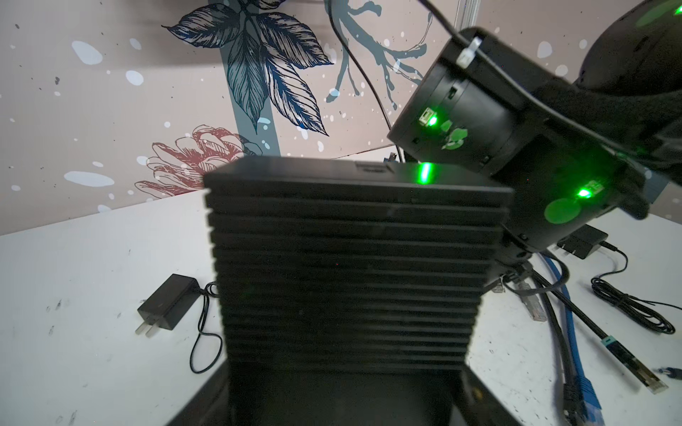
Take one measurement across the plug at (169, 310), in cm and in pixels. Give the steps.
True span ~ 4.1 cm
Edges: (152, 293), (179, 320)
Apparent span = sqrt((179 - 152)**2 + (320 - 293)**2) = 38 px
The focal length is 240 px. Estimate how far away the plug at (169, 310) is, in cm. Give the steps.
Distance from the camera = focal length * true span / apparent span = 240 * 4.1 / 38 = 25.9 cm
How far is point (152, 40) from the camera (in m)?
0.420
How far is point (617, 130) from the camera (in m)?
0.105
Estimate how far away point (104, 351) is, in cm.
24.1
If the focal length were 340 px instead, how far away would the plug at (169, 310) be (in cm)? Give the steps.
Distance from the camera = focal length * true span / apparent span = 340 * 4.1 / 38 = 36.7 cm
